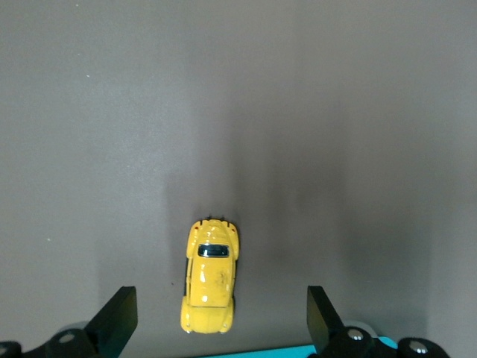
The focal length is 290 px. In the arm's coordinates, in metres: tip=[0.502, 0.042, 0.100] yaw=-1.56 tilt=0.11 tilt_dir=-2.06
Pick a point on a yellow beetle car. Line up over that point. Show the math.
Yellow beetle car: at (212, 244)
Where the gripper would land: (219, 242)
Gap right in the image ≈ -0.006 m
Gap up in the image ≈ -0.001 m
Image right, in the arm's axes = (cos(yaw), sin(yaw)) = (cos(-1.56), sin(-1.56)) = (0.011, -1.000)
Image up, in the arm's axes = (-sin(yaw), cos(yaw)) = (1.000, 0.011)
Move = gap right * image right + gap up * image up = -0.006 * (0.011, -1.000) + (-0.001) * (1.000, 0.011) = (-0.001, 0.006) m
Target = tip + move = (0.502, 0.042) + (-0.001, 0.006) = (0.501, 0.048) m
Length of the move = sqrt((-0.001)^2 + 0.006^2) = 0.006 m
Lined up before the move (within 0.02 m)? 0.006 < 0.02, so yes
